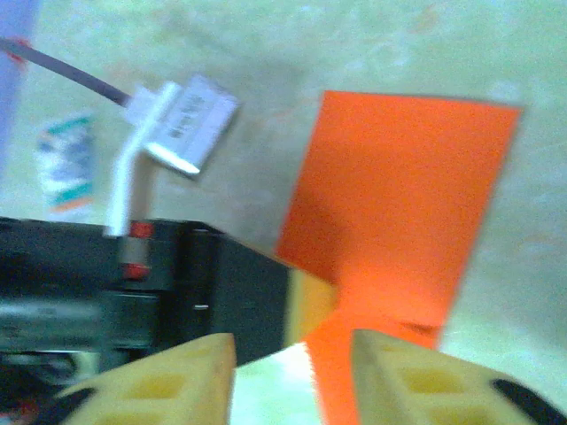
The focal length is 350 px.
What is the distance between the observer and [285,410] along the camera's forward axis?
0.629 ft

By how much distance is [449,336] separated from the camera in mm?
150

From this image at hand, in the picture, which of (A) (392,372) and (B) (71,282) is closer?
(A) (392,372)

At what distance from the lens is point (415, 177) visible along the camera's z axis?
165 millimetres

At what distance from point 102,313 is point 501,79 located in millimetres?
184

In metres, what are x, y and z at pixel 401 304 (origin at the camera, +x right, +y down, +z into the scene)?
(0.055, 0.043, 0.163)

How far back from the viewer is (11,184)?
0.458m

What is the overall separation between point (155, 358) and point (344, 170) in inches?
5.41

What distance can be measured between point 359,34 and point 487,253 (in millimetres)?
132

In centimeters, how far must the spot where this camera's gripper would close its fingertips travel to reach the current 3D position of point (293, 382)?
11.4

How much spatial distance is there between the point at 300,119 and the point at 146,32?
20.4 centimetres

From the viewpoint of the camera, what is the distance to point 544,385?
0.131 m

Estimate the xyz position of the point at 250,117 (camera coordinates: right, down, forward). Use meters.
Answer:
(-0.024, -0.064, 0.229)

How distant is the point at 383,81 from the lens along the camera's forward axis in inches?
7.07

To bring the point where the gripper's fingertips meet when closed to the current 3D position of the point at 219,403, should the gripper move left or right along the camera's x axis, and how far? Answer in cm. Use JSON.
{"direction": "left", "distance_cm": 1.7}

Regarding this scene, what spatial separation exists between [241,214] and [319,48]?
11.2 cm

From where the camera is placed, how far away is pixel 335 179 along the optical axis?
18.9cm

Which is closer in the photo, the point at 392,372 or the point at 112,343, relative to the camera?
the point at 392,372

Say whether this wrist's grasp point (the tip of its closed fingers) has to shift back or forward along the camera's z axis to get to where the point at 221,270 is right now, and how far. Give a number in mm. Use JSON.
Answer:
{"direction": "forward", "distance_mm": 51}

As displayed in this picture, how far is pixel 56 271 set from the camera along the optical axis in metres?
0.132

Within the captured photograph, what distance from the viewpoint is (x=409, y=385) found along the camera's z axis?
0.230 feet

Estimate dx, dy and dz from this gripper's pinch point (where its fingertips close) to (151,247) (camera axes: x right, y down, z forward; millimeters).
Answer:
(-48, -24, 27)

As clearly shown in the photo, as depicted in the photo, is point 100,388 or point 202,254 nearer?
point 100,388

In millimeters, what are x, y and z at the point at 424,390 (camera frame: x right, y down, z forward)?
(29, 38, 73)

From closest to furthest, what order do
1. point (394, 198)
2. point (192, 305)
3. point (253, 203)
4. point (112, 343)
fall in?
point (112, 343) → point (192, 305) → point (394, 198) → point (253, 203)

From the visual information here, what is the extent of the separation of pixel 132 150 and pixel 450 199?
0.139m

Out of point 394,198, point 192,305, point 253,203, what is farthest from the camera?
point 253,203
